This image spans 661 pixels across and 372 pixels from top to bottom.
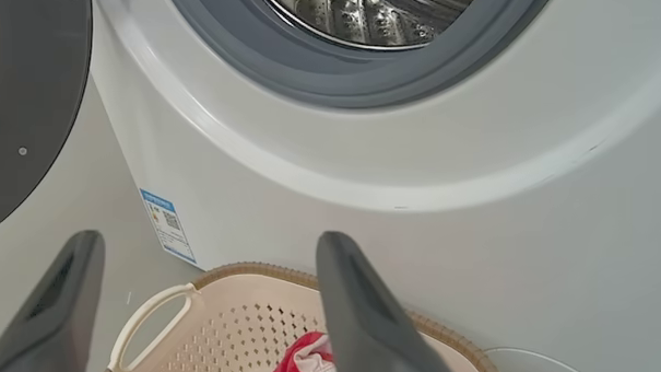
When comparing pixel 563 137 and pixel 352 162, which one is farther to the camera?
pixel 352 162

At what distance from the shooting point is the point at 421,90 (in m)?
0.376

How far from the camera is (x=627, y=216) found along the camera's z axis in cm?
33.4

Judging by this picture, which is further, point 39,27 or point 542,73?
point 39,27

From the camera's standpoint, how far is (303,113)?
447 millimetres

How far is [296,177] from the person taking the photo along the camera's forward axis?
1.565 feet

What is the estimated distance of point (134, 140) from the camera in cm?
59.0

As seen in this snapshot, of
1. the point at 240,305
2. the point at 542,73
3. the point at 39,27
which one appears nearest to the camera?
the point at 542,73

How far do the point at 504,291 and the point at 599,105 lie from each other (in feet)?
0.489

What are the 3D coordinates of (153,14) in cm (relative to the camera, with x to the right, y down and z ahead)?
(-16.1, -15.9, 47.6)

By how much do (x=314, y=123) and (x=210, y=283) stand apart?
0.191 metres

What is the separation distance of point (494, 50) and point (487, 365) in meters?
0.220

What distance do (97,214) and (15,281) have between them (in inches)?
6.95

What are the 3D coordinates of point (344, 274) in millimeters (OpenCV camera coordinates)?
(2, 15, 92)

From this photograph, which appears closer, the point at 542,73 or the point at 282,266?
the point at 542,73

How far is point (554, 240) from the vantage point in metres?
0.367

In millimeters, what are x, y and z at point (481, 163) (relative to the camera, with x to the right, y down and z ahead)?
(94, -14, 382)

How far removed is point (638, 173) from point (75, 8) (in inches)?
16.65

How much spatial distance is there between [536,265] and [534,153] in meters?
0.076

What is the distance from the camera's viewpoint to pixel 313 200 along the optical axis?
18.50 inches

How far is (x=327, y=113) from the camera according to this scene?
434 mm

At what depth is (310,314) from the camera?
1.685 feet

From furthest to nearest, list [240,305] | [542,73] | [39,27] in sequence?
[240,305] > [39,27] > [542,73]
